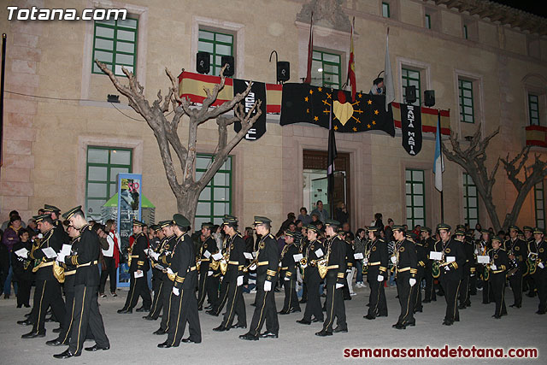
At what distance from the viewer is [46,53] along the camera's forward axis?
49.0 ft

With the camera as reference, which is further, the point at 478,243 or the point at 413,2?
the point at 413,2

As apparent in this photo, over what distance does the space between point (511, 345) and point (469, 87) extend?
18.8 metres

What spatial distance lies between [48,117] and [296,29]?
10.1 metres

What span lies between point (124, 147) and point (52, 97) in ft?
8.84

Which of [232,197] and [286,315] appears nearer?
[286,315]

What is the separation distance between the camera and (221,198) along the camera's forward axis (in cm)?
1738

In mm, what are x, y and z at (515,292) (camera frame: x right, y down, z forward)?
(6253, 2845, 11883)

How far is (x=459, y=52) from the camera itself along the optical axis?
2314 cm

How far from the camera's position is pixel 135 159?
15.7m

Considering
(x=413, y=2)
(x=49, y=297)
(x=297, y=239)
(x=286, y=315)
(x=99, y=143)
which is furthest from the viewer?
(x=413, y=2)

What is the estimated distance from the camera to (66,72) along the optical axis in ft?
49.6

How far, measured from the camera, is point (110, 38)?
53.0 feet

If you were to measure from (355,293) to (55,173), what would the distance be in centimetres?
1020

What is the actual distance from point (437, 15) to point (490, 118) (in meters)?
5.83

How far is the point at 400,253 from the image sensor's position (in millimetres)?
9445

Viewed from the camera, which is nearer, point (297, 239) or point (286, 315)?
point (286, 315)

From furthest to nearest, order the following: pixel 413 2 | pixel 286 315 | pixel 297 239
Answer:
pixel 413 2 > pixel 297 239 > pixel 286 315

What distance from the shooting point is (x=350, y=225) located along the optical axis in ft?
64.4

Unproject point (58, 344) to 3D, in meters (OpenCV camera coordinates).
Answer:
(-3.42, 2.58, 7.32)

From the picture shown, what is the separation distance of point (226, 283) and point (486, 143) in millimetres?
16011

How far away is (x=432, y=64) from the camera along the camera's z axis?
22188 millimetres

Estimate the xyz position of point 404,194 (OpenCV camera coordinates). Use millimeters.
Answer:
(5854, 534, 20547)
